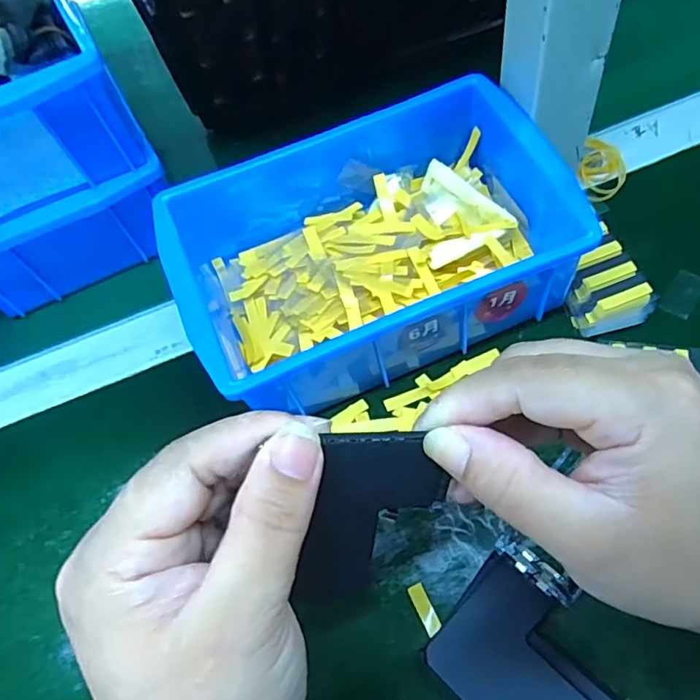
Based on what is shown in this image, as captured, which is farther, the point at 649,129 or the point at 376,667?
the point at 649,129

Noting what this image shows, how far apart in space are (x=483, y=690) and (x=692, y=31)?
184.2cm

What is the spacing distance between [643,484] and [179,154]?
0.515 m

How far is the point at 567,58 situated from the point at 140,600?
0.979 ft

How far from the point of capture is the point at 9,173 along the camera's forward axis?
32.0 cm

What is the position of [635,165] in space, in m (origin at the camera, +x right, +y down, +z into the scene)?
(0.191, -0.122, 0.369)

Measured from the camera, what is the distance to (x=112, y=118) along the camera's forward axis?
32.3 cm

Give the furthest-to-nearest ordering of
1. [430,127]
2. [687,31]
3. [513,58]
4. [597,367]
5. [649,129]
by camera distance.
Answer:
[687,31] > [649,129] > [430,127] > [513,58] > [597,367]

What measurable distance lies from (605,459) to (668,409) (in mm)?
21

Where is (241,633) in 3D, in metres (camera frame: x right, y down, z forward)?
(-0.026, 0.070, 0.134)

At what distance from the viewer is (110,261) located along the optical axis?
38.3 cm

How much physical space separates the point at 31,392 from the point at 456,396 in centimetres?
28.6

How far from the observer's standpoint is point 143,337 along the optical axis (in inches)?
14.40

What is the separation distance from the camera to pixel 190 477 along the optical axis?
153 millimetres

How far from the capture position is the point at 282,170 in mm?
341

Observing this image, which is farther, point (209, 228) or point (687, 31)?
point (687, 31)

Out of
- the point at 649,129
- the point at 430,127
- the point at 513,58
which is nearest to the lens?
the point at 513,58

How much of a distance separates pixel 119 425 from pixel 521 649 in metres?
0.253

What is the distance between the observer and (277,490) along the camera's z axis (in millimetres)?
148

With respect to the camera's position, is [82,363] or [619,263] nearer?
[619,263]

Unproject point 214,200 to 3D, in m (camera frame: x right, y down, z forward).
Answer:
(-0.073, -0.081, 0.340)

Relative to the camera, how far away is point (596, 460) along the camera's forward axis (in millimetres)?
146

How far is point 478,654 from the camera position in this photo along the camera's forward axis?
0.726 ft
